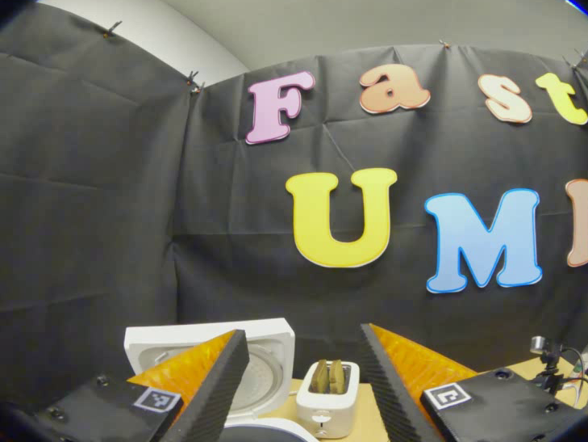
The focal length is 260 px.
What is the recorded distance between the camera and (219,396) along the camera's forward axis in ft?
0.296

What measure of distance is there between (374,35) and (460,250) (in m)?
2.242

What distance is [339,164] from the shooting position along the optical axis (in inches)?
32.01

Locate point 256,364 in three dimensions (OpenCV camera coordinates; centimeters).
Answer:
(-6.1, 26.3, 35.6)

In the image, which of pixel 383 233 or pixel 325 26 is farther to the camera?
pixel 325 26

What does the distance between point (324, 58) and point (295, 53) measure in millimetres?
1596

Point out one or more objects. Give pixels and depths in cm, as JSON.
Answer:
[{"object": "lid", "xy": [264, 353], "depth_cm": 35.3}]

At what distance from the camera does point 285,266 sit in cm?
82.3

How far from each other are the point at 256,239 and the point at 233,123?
57.2 cm

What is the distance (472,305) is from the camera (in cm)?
58.5

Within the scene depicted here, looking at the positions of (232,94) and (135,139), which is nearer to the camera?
(135,139)

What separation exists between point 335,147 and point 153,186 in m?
0.719

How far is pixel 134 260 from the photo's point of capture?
0.805 metres

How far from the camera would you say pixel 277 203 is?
2.861 ft

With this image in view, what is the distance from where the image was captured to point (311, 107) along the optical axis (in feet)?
2.901

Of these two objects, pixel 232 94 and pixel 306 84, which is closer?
pixel 306 84

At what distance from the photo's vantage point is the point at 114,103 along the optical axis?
70.1 cm

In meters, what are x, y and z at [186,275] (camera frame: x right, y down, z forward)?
(-0.433, 0.248, 0.954)
